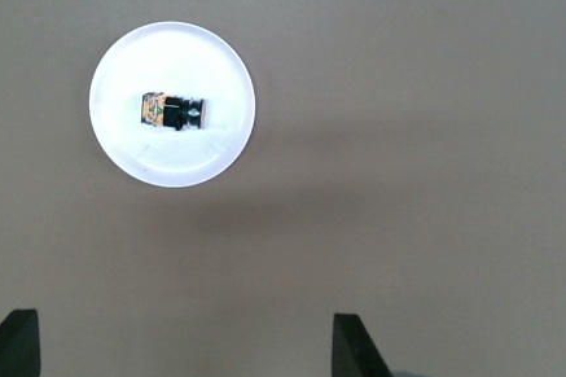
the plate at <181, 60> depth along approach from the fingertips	16in
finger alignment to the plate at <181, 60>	1in to the left; 4in up
